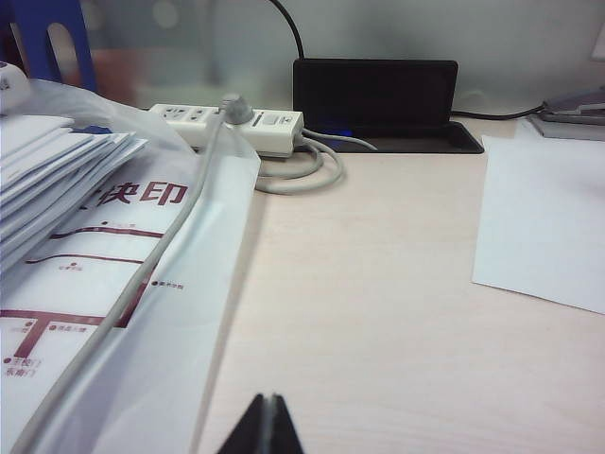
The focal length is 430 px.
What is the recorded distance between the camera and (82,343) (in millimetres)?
251

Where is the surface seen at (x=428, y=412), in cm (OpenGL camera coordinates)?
(6.7, -10.5, -24.6)

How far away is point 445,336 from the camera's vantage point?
293 mm

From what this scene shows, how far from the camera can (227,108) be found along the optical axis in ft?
1.64

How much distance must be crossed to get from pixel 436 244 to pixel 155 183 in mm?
259

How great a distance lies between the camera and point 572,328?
0.30 meters

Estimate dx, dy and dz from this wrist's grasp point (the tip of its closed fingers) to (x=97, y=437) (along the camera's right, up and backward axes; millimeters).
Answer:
(-101, -70, -128)

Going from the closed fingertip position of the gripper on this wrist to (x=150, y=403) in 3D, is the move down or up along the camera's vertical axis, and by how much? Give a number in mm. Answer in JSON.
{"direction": "down", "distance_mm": 59}

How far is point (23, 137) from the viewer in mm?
352

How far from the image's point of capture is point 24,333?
25.6 centimetres

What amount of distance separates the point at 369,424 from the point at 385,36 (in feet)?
1.74

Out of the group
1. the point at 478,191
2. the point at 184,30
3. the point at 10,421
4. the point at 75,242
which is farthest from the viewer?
the point at 184,30

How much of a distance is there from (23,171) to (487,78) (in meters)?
0.61

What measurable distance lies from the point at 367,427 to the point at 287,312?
100 mm

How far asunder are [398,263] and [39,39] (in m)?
0.48

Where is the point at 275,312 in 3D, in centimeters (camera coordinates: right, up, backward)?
(-2.5, -6.1, -31.0)

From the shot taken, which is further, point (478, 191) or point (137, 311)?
point (478, 191)

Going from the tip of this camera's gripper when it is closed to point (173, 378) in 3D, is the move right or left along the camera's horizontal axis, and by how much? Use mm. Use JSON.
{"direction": "left", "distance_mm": 71}

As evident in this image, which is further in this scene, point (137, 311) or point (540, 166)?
point (540, 166)

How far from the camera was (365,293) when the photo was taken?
32.7 cm

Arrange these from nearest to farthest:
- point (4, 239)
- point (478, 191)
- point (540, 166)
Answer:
point (4, 239)
point (478, 191)
point (540, 166)

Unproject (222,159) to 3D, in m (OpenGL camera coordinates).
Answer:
(-0.091, 0.071, -0.441)

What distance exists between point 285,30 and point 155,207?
362mm

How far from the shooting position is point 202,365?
261mm

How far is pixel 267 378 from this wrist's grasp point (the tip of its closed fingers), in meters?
0.18

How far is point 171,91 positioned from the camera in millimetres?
646

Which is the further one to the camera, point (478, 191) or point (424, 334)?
point (478, 191)
